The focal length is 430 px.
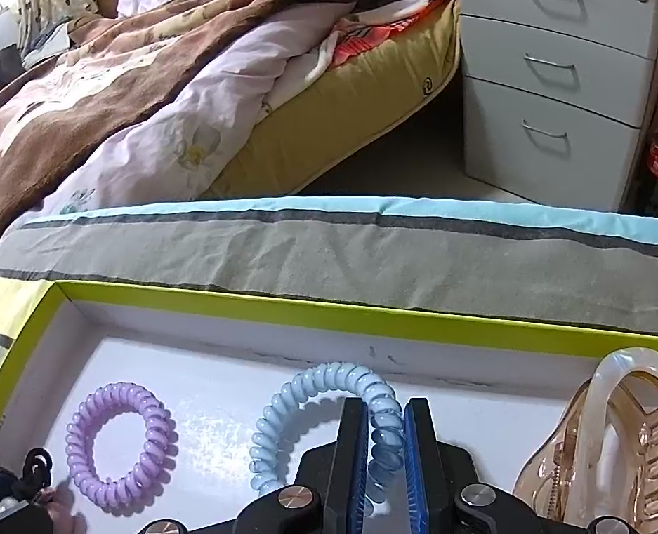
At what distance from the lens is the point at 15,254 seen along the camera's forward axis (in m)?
0.281

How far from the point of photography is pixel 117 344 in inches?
7.31

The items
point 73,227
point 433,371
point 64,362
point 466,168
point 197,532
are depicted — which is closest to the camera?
point 197,532

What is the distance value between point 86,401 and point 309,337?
10.4 cm

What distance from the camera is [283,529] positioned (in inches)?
2.65

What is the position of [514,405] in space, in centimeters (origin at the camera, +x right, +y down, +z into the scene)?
(6.1, 4.6, 12.8)

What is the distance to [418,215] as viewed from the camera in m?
0.200

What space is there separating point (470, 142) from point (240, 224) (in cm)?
83.4

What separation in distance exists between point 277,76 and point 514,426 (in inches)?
24.60

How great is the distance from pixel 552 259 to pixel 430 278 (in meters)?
0.054

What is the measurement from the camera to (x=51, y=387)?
174 mm

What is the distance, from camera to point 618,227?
172mm

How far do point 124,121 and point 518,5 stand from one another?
0.674 meters

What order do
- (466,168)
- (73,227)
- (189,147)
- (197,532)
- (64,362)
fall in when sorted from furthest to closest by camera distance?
(466,168) → (189,147) → (73,227) → (64,362) → (197,532)

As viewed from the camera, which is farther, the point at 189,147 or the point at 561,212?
the point at 189,147

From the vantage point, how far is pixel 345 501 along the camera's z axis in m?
0.074

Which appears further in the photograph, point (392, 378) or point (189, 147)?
point (189, 147)

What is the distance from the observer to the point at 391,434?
11.3 cm

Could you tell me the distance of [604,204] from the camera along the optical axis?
760 millimetres

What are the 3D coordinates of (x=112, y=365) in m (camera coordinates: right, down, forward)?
(-0.101, 0.043, 0.178)

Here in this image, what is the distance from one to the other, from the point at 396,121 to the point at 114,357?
2.350 ft

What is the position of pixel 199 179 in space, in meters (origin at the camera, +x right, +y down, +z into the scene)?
(-0.165, -0.111, 0.524)

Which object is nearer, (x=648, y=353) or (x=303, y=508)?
(x=303, y=508)
